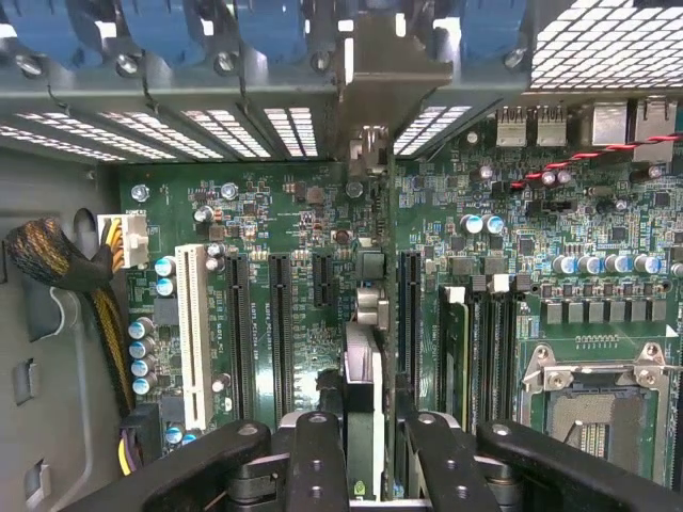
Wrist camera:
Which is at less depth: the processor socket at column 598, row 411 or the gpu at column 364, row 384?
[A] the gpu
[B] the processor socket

A

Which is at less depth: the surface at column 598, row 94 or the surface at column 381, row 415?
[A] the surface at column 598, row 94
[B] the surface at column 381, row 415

B

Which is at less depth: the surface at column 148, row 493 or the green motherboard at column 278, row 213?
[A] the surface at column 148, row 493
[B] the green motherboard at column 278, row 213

A

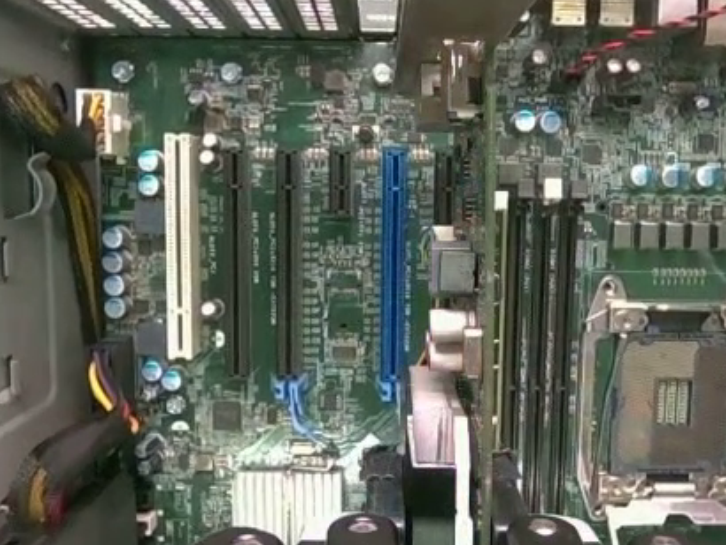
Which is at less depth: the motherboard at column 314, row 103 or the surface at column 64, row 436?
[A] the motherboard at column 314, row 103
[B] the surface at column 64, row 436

B

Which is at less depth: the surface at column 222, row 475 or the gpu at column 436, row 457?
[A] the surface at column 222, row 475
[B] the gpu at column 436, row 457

B

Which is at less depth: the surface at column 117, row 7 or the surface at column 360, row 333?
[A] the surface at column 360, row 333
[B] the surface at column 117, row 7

B

